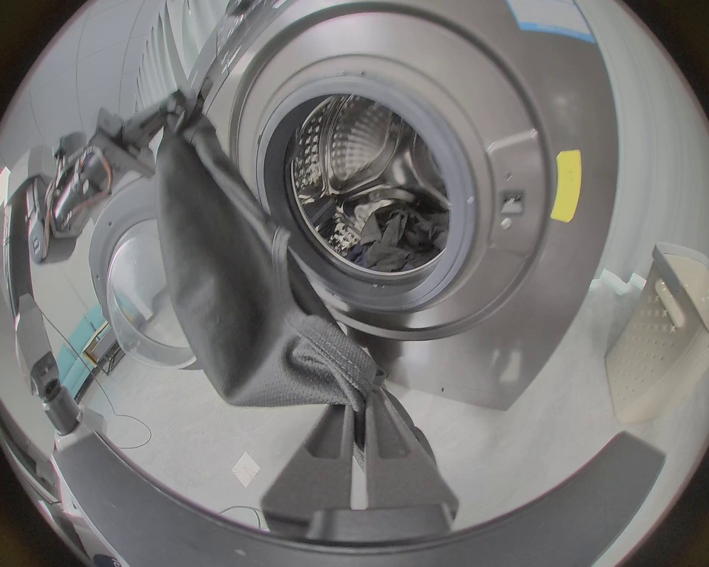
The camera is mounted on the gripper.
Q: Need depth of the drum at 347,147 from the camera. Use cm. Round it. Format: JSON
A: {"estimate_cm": 45}
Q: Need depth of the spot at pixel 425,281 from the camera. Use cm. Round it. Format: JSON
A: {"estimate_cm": 23}
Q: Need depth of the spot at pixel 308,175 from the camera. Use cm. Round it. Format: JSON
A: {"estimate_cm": 50}
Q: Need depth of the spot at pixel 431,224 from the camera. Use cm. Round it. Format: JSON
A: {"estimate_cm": 39}
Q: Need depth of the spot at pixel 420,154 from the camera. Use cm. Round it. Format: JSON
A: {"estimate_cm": 36}
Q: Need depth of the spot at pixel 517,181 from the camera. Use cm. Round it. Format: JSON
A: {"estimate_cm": 12}
